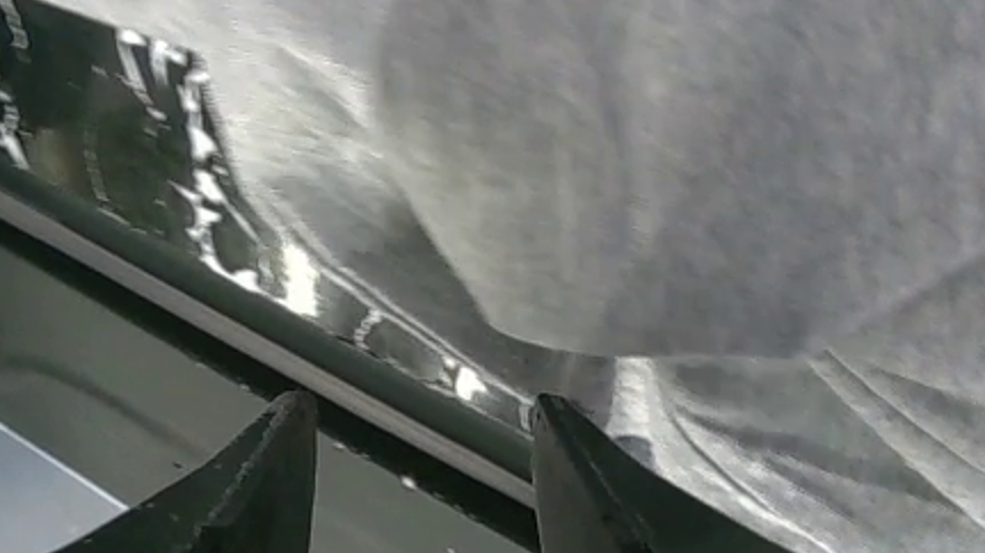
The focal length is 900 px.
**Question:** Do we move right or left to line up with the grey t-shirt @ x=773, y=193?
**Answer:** right

